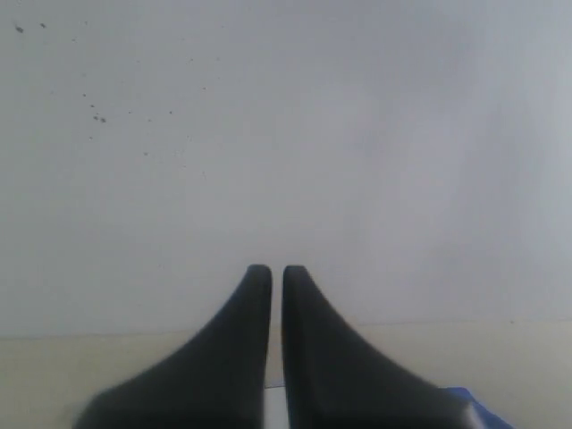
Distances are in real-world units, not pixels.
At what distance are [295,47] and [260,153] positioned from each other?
16.3 cm

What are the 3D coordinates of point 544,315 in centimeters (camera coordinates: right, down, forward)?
(57.7, 26.9, 98.5)

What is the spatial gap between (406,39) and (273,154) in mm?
273

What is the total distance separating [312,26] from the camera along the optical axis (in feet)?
2.107

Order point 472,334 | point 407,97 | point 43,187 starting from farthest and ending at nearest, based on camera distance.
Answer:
point 472,334 > point 407,97 > point 43,187

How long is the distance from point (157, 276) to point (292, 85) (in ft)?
1.172

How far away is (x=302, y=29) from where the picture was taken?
0.640m

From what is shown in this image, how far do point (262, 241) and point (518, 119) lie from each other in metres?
0.505

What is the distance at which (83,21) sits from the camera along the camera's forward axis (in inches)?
21.62

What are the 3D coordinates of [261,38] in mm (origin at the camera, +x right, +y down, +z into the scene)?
(-32, -221, 626)

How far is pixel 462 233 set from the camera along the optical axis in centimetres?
85.5

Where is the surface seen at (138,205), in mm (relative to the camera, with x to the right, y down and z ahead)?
(-210, 15, 637)

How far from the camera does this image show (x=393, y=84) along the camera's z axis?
2.322ft

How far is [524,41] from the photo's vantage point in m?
0.745

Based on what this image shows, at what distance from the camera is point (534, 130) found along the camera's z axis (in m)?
0.809

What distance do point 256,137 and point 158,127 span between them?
14.4cm

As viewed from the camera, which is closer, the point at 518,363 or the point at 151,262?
the point at 151,262

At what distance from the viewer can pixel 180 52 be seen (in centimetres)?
59.6

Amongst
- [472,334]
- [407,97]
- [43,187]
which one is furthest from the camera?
[472,334]

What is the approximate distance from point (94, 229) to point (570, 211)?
908mm

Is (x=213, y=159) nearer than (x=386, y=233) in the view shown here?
Yes

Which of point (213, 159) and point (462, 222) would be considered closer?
point (213, 159)

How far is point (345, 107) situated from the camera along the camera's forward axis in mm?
699
